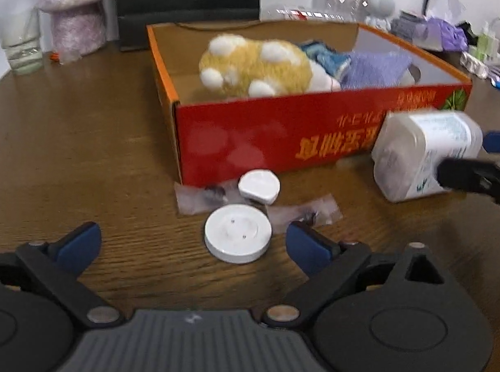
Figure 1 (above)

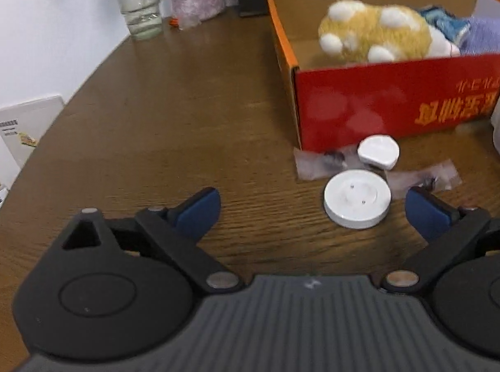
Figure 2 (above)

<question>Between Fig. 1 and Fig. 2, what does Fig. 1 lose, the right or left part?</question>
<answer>Left</answer>
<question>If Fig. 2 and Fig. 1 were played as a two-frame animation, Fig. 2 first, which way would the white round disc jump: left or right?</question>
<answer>Left</answer>
